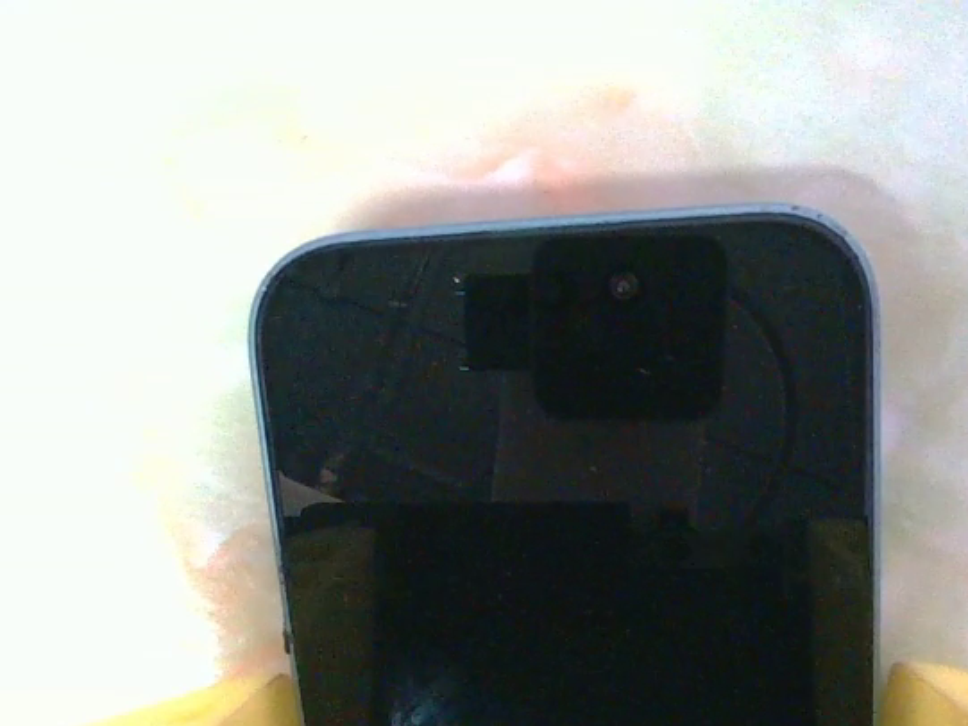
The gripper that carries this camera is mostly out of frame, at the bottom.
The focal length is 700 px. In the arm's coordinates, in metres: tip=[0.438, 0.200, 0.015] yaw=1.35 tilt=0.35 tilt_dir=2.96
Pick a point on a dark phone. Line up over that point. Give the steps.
Dark phone: pixel (573, 537)
Going straight down, the gripper lands at: (590, 703)
Offset right in the image ~ -0.001 m
Offset up in the image ~ 0.023 m
Image right, in the arm's axes = (cos(yaw), sin(yaw)) = (cos(1.35), sin(1.35)) = (0.219, 0.976)
Image up, in the arm's axes = (-sin(yaw), cos(yaw)) = (-0.976, 0.219)
Move = offset right * image right + offset up * image up = -0.001 * (0.219, 0.976) + 0.023 * (-0.976, 0.219) = (-0.023, 0.004) m
Target = tip + move = (0.438, 0.200) + (-0.023, 0.004) = (0.415, 0.204) m
Length of the move = sqrt((-0.023)**2 + 0.004**2) = 0.023 m
Lined up to begin with (within 0.02 m)? 0.023 >= 0.02, so no
